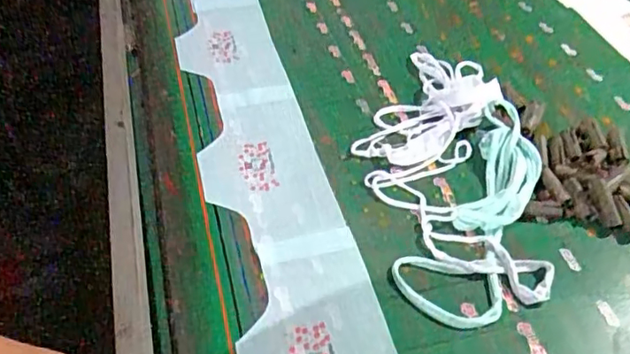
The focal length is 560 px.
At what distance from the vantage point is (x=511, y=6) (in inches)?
42.12

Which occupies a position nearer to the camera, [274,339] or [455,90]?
[274,339]

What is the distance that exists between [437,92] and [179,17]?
52.4 centimetres

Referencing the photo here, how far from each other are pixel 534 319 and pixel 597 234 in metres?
0.16

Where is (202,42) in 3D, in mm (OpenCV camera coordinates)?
(-195, -234, 977)

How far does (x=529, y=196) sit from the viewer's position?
2.404 ft

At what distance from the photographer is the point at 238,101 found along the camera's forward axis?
868mm

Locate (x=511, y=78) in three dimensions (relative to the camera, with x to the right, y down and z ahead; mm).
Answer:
(315, -158, 902)

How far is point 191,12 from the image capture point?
1046mm

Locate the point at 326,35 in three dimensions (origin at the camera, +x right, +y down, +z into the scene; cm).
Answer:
(2.0, -25.0, 100.1)

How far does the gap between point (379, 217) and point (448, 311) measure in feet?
0.50

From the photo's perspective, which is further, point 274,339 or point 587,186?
point 587,186

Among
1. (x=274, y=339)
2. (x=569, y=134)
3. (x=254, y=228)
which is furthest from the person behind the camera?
(x=569, y=134)

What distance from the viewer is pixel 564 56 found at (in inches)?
38.35

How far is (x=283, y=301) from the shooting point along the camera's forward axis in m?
0.65

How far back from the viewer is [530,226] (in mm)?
708

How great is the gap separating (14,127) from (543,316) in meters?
1.26

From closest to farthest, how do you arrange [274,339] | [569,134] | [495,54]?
[274,339]
[569,134]
[495,54]

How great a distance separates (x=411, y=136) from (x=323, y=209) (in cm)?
18.2

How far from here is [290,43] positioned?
1001mm

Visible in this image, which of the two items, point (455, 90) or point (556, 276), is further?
point (455, 90)

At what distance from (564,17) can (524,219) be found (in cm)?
51.5

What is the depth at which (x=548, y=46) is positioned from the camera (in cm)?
98.8
